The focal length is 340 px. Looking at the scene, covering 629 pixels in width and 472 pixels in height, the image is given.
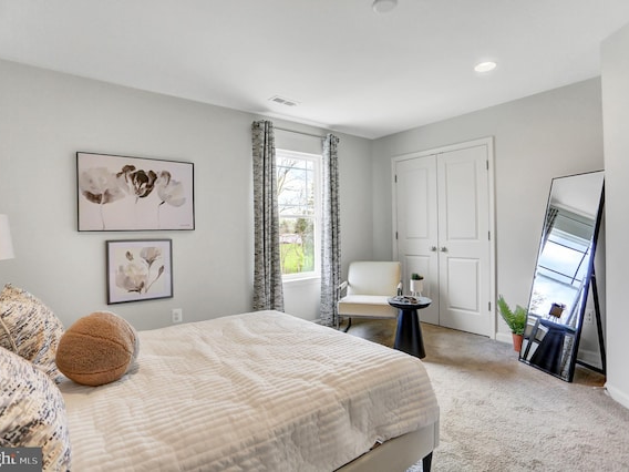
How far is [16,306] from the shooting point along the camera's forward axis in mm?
1422

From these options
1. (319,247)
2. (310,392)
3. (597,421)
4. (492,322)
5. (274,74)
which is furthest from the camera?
(319,247)

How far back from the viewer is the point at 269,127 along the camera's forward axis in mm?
3864

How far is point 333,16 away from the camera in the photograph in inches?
84.4

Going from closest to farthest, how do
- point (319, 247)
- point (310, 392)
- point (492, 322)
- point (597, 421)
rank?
point (310, 392), point (597, 421), point (492, 322), point (319, 247)

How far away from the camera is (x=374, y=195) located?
5.15 metres

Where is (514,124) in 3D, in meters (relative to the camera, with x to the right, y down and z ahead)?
(2.14, -1.19, 3.64)

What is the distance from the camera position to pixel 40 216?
9.03 ft

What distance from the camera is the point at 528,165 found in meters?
3.55

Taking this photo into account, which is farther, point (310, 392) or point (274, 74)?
point (274, 74)

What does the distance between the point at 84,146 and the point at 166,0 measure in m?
1.55

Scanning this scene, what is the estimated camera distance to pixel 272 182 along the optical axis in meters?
3.89

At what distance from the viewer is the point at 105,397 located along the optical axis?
4.44 ft

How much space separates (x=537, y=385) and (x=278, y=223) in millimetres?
2837

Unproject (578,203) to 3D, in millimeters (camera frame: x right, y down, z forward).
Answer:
(2347, -291, 3019)

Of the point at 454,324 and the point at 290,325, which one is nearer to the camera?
the point at 290,325

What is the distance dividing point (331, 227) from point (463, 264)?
167cm

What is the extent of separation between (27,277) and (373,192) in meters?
4.08

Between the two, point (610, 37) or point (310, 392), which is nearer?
point (310, 392)

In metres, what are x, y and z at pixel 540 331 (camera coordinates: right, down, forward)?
(2.05, 0.86, 3.08)

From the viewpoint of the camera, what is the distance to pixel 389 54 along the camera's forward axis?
262 cm

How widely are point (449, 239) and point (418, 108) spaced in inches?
64.3

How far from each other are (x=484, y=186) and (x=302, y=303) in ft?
8.42
